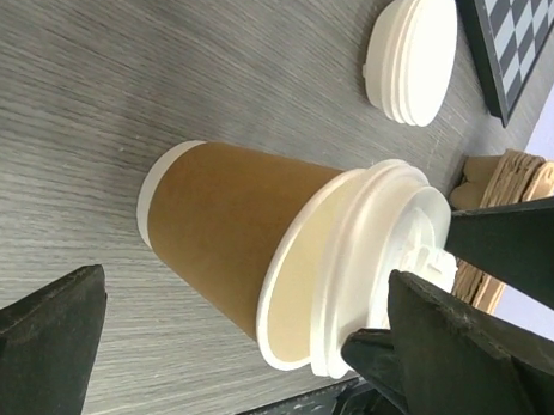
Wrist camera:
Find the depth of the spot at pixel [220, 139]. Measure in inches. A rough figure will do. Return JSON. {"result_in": 11}
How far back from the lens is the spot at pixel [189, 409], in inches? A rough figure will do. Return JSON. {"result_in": 13}
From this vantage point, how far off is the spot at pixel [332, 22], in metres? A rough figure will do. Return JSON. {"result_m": 0.31}
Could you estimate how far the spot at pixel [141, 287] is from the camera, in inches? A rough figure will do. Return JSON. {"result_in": 10}
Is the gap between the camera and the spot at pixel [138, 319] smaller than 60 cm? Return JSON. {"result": true}
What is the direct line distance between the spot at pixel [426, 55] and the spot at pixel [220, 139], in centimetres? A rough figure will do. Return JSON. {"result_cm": 16}
